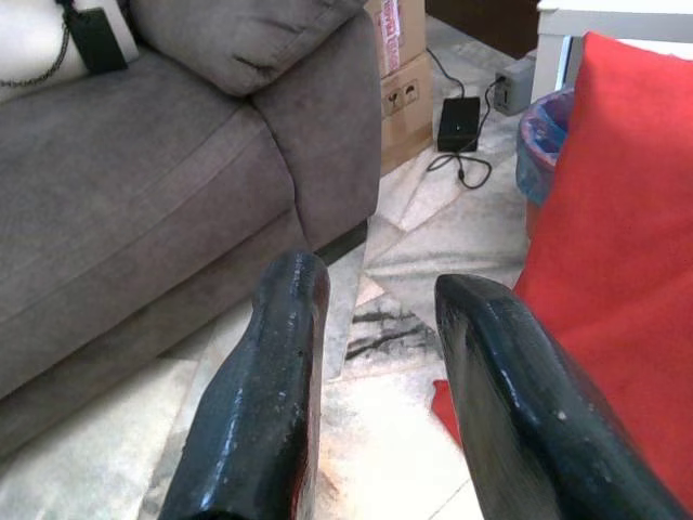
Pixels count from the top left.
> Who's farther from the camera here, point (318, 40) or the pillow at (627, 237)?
point (318, 40)
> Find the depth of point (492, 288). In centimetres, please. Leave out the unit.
8.4
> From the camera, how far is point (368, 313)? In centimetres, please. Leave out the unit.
84.6
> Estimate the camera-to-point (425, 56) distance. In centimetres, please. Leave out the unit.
100.0
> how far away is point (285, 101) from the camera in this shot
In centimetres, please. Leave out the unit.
64.3
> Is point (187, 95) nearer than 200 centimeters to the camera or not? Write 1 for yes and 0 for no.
1
